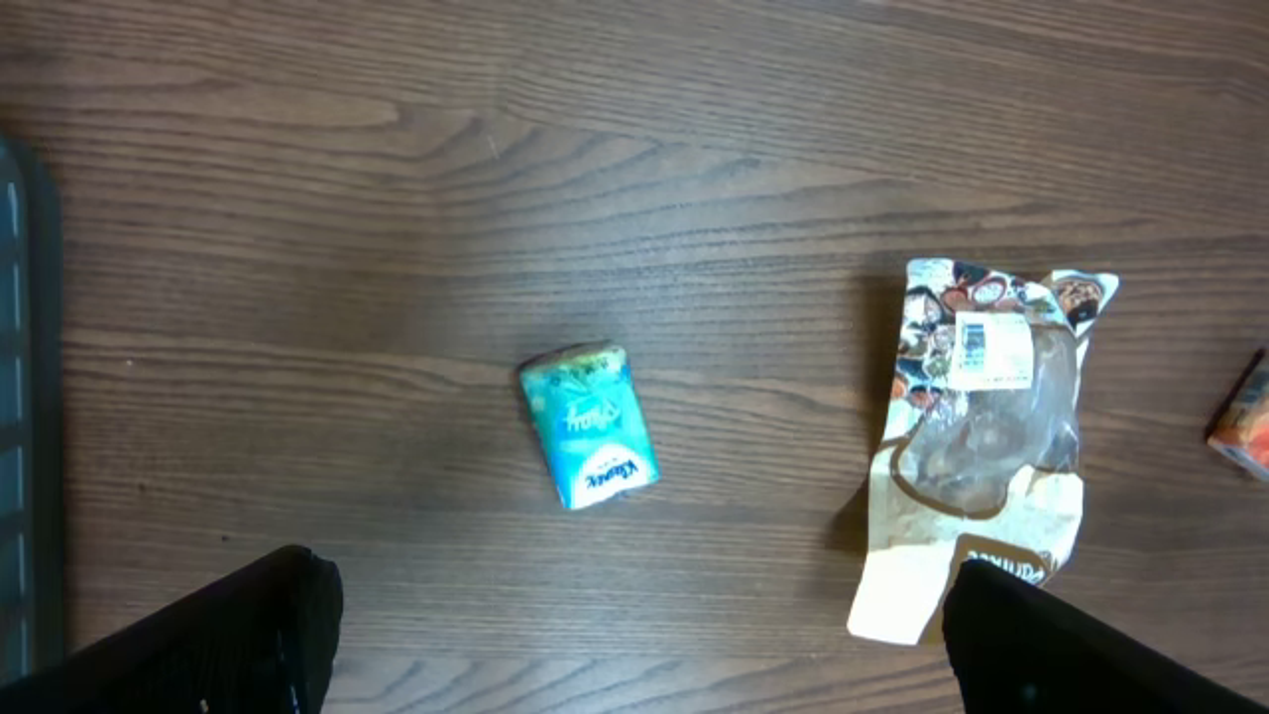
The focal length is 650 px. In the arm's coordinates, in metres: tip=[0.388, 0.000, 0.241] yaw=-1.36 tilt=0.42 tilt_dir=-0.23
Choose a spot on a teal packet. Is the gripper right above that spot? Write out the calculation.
Teal packet: at (579, 389)
Where the gripper would land: (550, 396)
Offset right in the picture ≈ 0.014 m
Offset up in the picture ≈ 0.003 m
Picture right, in the arm's axes = (cos(yaw), sin(yaw)) = (cos(-1.36), sin(-1.36)) = (0.209, -0.978)
Picture up, in the arm's axes = (-sin(yaw), cos(yaw)) = (0.978, 0.209)
Move = offset right × picture right + offset up × picture up = 0.014 × (0.209, -0.978) + 0.003 × (0.978, 0.209) = (0.006, -0.013) m
Goal = tip + move = (0.388, 0.000) + (0.006, -0.013) = (0.394, -0.013) m
Length of the move = √(0.006² + (-0.013)²) = 0.014 m
Lined up (within 0.02 m)? 0.014 < 0.02, so yes
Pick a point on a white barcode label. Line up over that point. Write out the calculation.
White barcode label: at (994, 350)
Where the gripper would land: (550, 396)
Offset right in the picture ≈ 0.219 m
Offset up in the picture ≈ 0.023 m
Picture right, in the arm's axes = (cos(yaw), sin(yaw)) = (cos(-1.36), sin(-1.36)) = (0.209, -0.978)
Picture up, in the arm's axes = (-sin(yaw), cos(yaw)) = (0.978, 0.209)
Move = offset right × picture right + offset up × picture up = 0.219 × (0.209, -0.978) + 0.023 × (0.978, 0.209) = (0.068, -0.209) m
Goal = tip + move = (0.388, 0.000) + (0.068, -0.209) = (0.456, -0.209) m
Length of the move = √(0.068² + (-0.209)²) = 0.220 m
Already lined up (within 0.02 m)? 0.220 ≥ 0.02, so no
